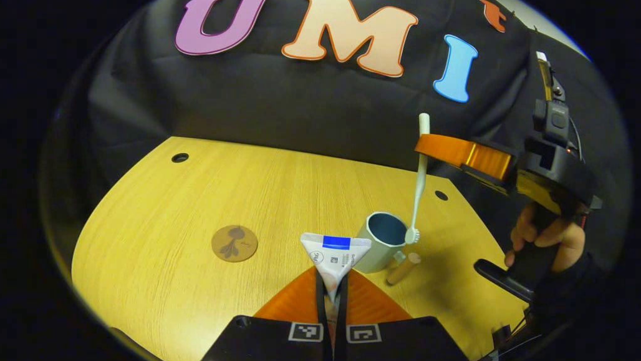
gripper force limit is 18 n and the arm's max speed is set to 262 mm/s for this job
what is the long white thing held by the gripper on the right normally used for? brushing teeth
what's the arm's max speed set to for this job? the arm's max speed is set to 262 mm/s.
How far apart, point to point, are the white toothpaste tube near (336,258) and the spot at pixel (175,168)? 54.4 cm.
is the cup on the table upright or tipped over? the cup is standing upright.
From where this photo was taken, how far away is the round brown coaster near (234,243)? 31.5 cm.
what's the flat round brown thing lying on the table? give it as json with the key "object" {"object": "coaster"}
